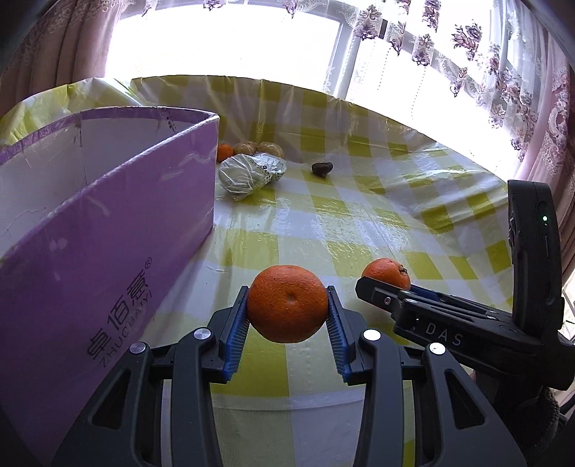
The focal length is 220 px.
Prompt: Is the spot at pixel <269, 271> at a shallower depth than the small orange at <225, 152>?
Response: Yes

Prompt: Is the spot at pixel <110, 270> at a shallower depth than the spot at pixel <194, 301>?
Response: Yes

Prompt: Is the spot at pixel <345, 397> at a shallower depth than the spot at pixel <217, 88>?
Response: Yes

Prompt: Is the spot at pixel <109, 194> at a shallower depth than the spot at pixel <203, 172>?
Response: Yes

